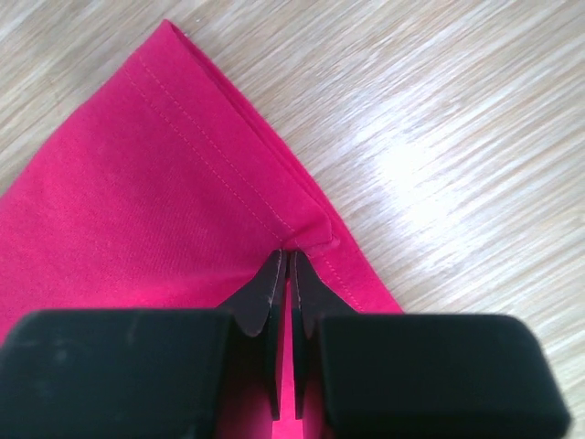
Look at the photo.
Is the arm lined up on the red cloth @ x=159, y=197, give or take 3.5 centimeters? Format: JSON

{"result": false}

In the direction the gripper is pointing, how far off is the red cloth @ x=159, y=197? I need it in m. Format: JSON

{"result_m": 0.015}

